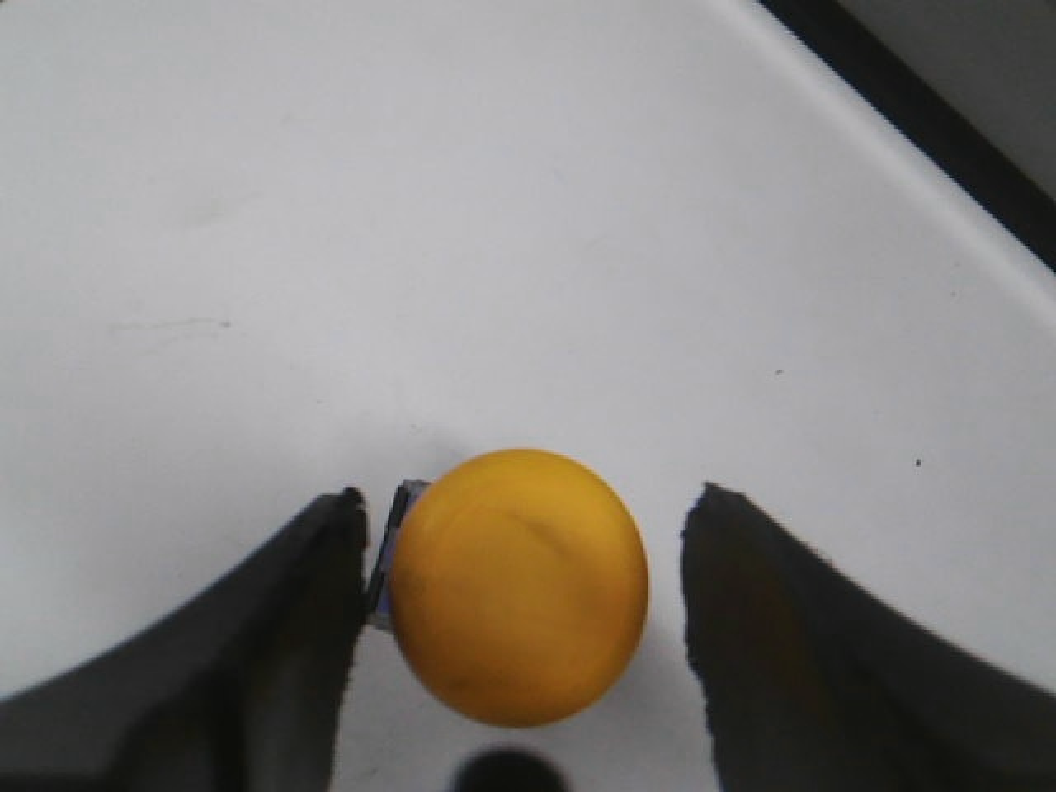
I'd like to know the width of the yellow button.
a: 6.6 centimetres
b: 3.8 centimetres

b: 3.8 centimetres

